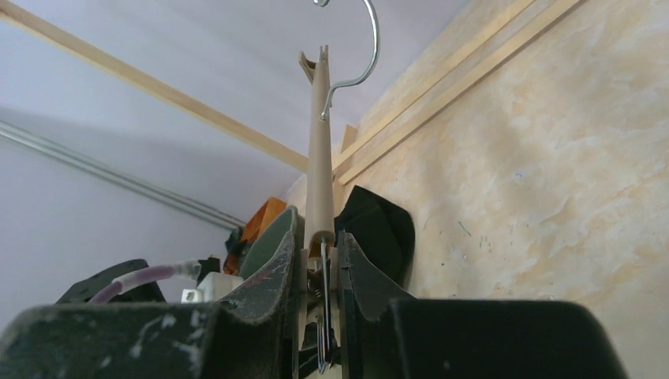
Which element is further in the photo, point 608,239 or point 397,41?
point 397,41

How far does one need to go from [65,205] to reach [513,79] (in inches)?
39.13

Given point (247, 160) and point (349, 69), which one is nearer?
point (349, 69)

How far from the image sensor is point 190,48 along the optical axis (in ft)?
2.059

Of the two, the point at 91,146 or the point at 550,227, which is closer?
the point at 550,227

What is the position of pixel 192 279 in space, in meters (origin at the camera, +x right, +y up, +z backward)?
(-0.095, -0.059, -0.228)

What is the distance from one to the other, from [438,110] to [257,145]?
0.898ft

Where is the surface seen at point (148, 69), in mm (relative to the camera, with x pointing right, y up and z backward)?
(-371, 243, -674)

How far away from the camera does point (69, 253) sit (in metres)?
0.800

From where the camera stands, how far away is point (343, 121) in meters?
0.706

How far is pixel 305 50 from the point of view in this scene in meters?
0.601

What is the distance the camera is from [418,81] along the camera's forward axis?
1.752ft

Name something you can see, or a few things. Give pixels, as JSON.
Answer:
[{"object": "pale wooden hanger", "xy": [320, 158]}]

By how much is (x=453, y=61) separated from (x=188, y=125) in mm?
583

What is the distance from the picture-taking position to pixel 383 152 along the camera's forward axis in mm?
513

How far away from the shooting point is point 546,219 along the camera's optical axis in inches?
9.77

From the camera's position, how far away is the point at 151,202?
957 millimetres

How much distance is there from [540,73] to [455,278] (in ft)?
0.674
